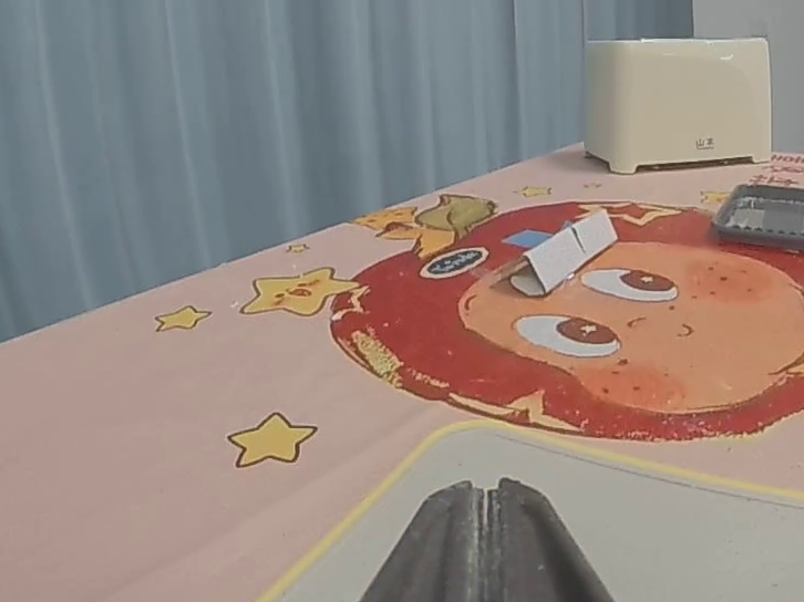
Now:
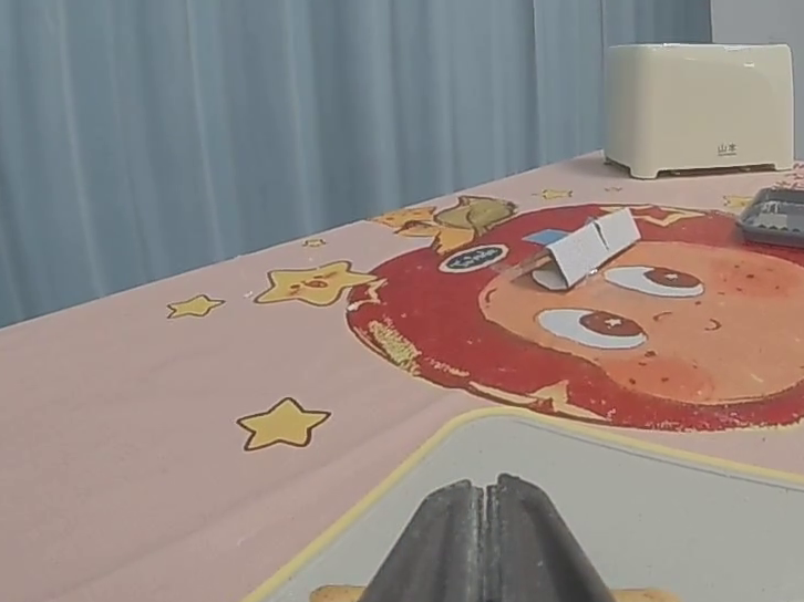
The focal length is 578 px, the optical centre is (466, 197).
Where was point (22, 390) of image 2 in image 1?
[19, 410]
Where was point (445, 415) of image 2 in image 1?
[427, 428]
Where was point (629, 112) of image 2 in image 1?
[608, 106]
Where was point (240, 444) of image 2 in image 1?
[232, 460]
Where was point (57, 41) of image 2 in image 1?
[36, 46]
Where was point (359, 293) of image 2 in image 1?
[342, 302]
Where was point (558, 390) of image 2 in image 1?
[534, 400]
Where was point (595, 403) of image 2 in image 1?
[569, 413]
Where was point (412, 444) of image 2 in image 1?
[395, 458]
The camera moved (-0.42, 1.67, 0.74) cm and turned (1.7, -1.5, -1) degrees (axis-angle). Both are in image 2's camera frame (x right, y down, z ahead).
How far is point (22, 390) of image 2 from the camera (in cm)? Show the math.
Same point in image 1: (19, 410)
Lens distortion: too large to triangulate
Depth: about 23.9 cm
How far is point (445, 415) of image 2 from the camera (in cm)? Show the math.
Same point in image 1: (427, 428)
Lens distortion: too large to triangulate
Depth: about 22.9 cm
